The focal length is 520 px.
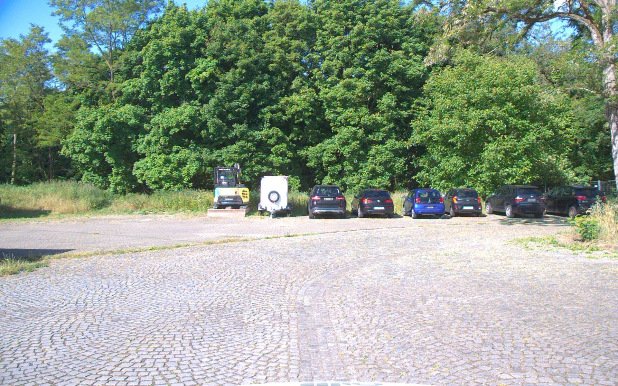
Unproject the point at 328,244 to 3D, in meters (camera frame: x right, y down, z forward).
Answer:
(0.39, 1.43, 14.27)

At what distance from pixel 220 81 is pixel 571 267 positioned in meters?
31.8

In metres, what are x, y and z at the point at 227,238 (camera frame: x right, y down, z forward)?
(-2.69, 1.45, 16.18)

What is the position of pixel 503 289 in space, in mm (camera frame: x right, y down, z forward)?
(2756, 1377, 7561)

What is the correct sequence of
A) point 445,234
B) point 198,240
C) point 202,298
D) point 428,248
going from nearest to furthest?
1. point 202,298
2. point 428,248
3. point 198,240
4. point 445,234

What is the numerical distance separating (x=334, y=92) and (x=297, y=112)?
10.1ft

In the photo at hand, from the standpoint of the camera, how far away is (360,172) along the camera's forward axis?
130 feet

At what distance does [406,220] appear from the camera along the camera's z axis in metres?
24.9

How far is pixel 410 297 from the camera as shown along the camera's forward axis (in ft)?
23.5

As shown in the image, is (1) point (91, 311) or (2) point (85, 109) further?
(2) point (85, 109)

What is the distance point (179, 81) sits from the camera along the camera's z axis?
123 ft

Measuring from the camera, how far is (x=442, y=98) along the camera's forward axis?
120 feet

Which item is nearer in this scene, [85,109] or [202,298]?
[202,298]

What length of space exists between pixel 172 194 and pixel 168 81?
9.84m

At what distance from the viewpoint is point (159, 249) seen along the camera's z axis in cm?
1400

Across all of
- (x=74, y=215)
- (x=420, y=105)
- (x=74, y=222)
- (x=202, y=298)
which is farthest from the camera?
(x=420, y=105)

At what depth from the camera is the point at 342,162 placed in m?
41.6

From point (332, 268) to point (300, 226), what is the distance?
12082mm

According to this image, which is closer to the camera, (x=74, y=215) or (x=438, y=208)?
(x=438, y=208)

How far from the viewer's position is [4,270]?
9761mm

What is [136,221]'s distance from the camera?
24479 millimetres

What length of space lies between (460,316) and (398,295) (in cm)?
148

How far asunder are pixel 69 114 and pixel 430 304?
41.8 metres
